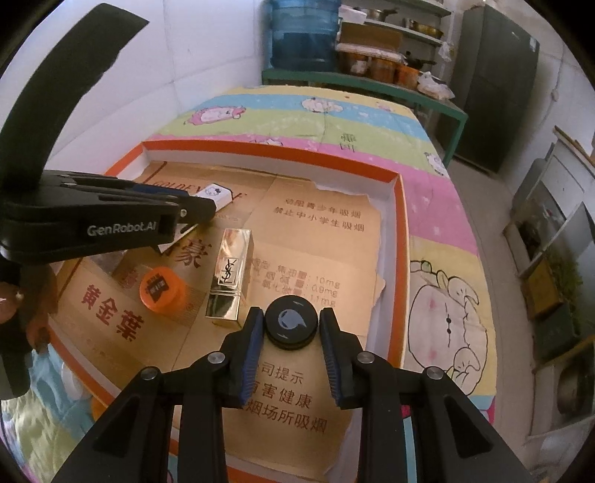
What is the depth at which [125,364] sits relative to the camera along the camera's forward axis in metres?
0.105

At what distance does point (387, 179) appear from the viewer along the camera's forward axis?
18.2 centimetres

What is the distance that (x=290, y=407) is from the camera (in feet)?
0.333

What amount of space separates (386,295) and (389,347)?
0.126 ft

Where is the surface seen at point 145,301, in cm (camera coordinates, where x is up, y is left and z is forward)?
(-2.9, 9.2, 12.0)

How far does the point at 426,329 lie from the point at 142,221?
16.9 centimetres

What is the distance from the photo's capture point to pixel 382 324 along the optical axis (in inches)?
4.84

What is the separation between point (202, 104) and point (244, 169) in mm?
353

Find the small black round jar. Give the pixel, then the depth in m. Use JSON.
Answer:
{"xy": [292, 323], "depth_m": 0.117}

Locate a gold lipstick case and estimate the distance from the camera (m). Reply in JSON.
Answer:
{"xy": [231, 275], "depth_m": 0.125}

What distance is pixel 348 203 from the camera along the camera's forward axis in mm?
191

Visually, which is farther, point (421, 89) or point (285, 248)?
point (421, 89)

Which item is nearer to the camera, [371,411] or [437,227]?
[371,411]

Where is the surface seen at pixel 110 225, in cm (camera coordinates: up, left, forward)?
(1.0, 6.5, 6.2)

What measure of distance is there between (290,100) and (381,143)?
23.7cm

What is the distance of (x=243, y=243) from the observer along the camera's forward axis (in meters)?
0.138

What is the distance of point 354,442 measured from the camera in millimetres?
87

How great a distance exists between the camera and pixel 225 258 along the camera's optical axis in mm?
132

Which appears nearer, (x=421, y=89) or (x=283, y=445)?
(x=283, y=445)
